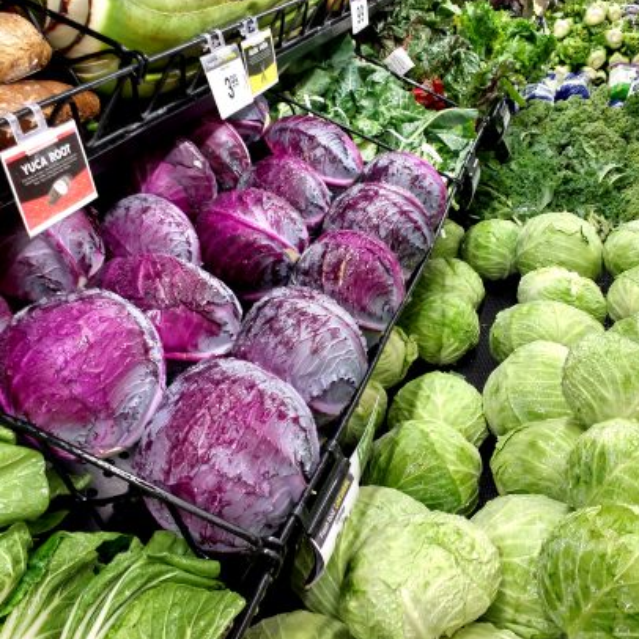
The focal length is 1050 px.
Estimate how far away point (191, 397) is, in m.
0.983
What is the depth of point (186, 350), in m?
1.084
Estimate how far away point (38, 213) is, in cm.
91.7
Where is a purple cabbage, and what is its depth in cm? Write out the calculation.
Location: (230, 449)
Edge pixels: (224, 550), (235, 359)
Size in the image = sqrt((235 - 224)^2 + (550 - 359)^2) = 191 px
Actual size ≈ 17.5 cm
Distance from the camera = focal length * actual size / size in the image = 1050 * 17.5 / 191 = 96.2 cm
